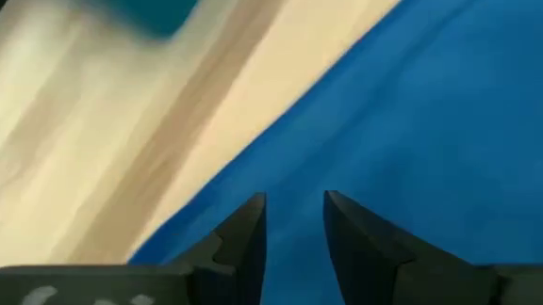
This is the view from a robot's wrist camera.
Between the surface at (349, 129) and the surface at (441, 26), how far is it?
A: 0.07 m
B: 0.14 m
C: 0.03 m
Answer:
A
Which is closer to the camera if you compare the surface at (86, 198) and the surface at (441, 26)?
A: the surface at (86, 198)
B: the surface at (441, 26)
Answer:
B
What's the depth of the surface at (349, 129) in this frame?
A: 0.11 m
B: 0.15 m
Answer:
B
Along the camera's viewing axis, how much farther is the surface at (101, 216) than the surface at (525, 31)?
A: 0.03 m
B: 0.18 m
C: 0.10 m
D: 0.06 m
Answer:
A
I want to know how far the surface at (382, 50) is from the camera.
A: 0.03 m
B: 0.07 m
C: 0.15 m
Answer:
C
Quick check: how far is the surface at (86, 198) from the surface at (308, 174)?
A: 0.03 m
B: 0.28 m
C: 0.06 m
D: 0.13 m
Answer:
D
